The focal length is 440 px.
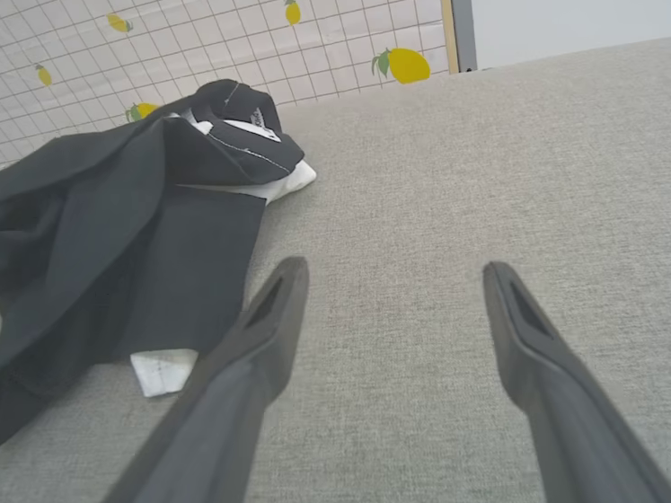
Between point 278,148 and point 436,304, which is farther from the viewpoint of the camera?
point 278,148

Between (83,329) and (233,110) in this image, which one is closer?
(83,329)

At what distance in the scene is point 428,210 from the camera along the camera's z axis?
0.267 meters

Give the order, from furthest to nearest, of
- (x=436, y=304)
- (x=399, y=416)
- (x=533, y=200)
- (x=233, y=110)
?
(x=233, y=110), (x=533, y=200), (x=436, y=304), (x=399, y=416)

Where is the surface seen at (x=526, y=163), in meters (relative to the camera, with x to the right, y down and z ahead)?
(0.126, -0.058, 0.276)

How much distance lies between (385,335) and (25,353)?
0.554ft

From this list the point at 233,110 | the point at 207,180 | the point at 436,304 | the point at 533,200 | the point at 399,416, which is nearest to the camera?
the point at 399,416

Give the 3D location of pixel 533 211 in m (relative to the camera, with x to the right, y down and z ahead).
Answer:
(0.113, -0.023, 0.242)

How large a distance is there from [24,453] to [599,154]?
36.0 cm

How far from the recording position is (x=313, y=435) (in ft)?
0.639

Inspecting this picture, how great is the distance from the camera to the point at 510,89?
367 mm

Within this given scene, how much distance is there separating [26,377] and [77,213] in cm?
8.5

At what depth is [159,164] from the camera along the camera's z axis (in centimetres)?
25.5

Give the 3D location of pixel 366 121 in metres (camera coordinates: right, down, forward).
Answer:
(0.029, -0.115, 0.385)

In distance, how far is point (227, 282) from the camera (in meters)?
0.250

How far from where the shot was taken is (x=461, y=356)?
0.196 metres

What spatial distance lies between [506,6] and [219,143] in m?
0.940

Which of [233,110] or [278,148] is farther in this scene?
[233,110]

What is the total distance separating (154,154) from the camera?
0.843 feet

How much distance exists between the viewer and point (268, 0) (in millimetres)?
843

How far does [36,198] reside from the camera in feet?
0.857

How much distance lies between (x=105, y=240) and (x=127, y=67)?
2.911 ft

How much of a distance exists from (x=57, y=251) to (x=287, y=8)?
0.770m
